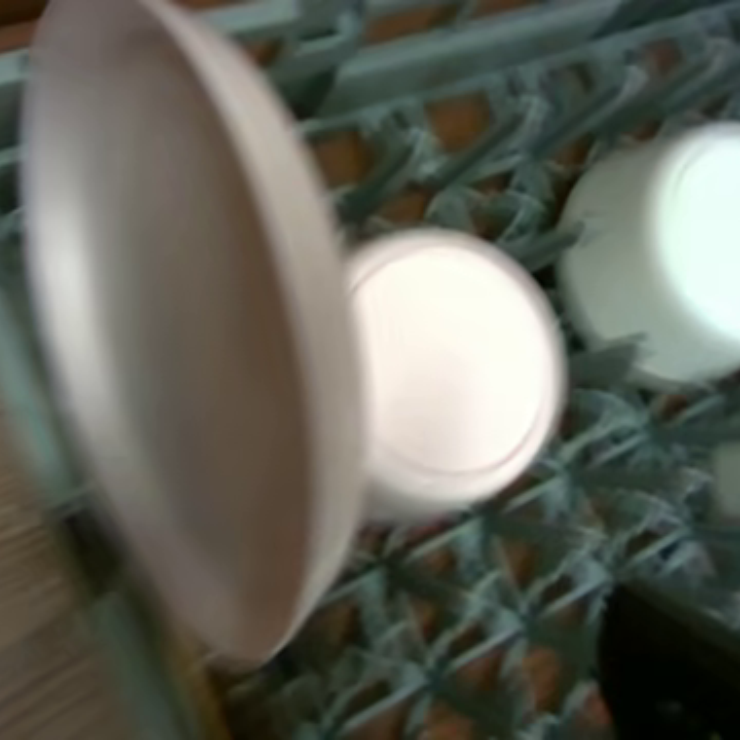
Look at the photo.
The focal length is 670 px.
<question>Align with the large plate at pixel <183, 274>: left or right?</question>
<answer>Left.</answer>
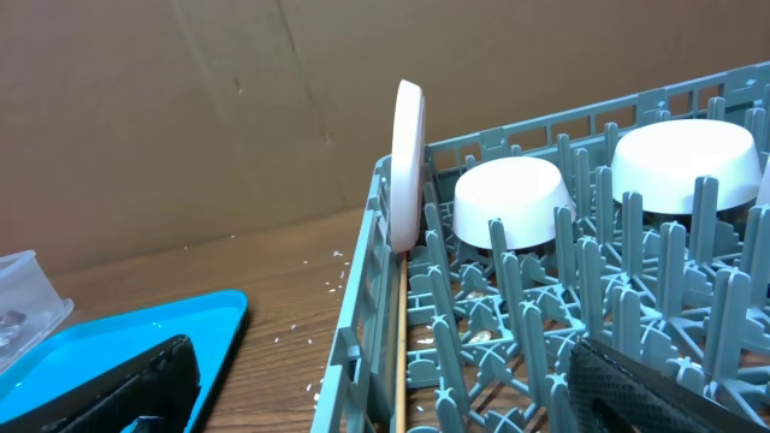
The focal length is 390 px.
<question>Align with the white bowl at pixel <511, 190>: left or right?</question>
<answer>Right.</answer>
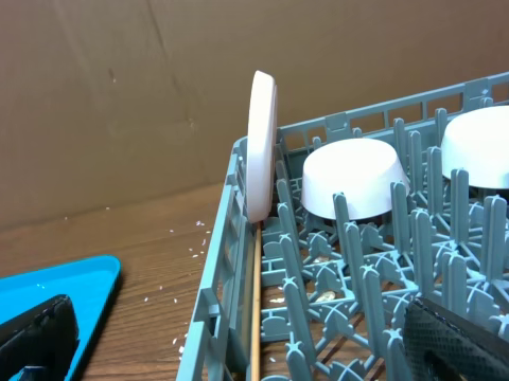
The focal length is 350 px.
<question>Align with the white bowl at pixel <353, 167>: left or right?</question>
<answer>Right.</answer>
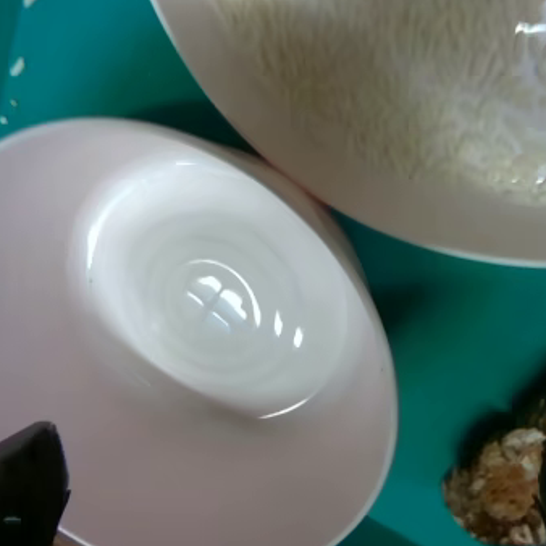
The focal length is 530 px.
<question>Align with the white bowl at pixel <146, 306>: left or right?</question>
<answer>Left.</answer>
